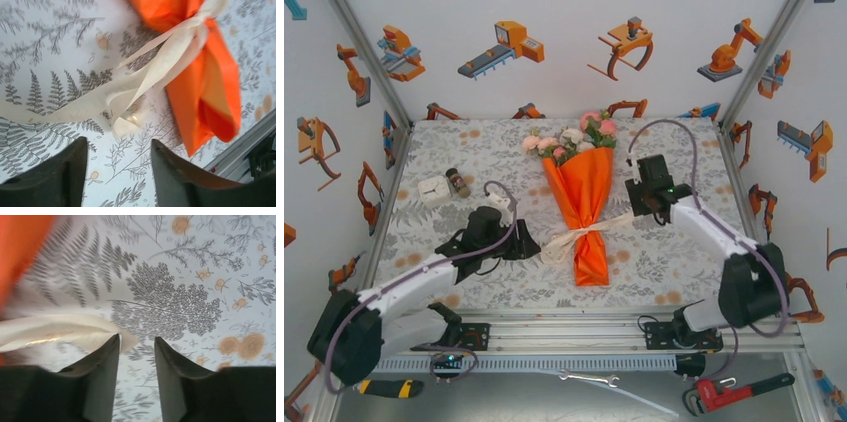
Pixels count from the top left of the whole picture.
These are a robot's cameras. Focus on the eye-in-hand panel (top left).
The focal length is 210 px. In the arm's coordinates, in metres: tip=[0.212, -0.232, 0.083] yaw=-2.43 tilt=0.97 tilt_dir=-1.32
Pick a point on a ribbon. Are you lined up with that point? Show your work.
Ribbon: at (161, 67)
Going straight down, the gripper lands at: (80, 132)
Gap right in the image ≈ 0.059 m
Gap up in the image ≈ 0.061 m
Image right, in the arm's axes = (cos(yaw), sin(yaw)) = (cos(-2.43), sin(-2.43)) = (-0.757, -0.653)
Image up, in the arm's axes = (-sin(yaw), cos(yaw)) = (0.653, -0.757)
Move = gap right × image right + gap up × image up = 0.059 × (-0.757, -0.653) + 0.061 × (0.653, -0.757) = (-0.005, -0.085) m
Goal = tip + move = (0.212, -0.232) + (-0.005, -0.085) = (0.207, -0.317) m
Length of the move = √((-0.005)² + (-0.085)²) = 0.085 m
Lined up (within 0.02 m)? 0.085 ≥ 0.02, so no
